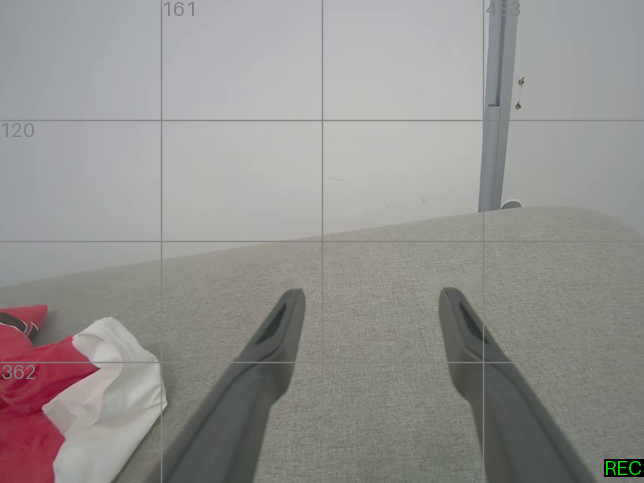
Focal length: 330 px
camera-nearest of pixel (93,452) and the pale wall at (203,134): pixel (93,452)
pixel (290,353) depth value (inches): 3.7
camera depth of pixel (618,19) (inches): 19.5
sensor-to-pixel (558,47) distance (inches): 20.4
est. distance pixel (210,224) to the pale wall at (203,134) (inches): 6.1
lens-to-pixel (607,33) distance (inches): 19.9
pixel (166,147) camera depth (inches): 21.9
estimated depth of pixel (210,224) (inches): 24.4
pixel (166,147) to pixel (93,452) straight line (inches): 17.6
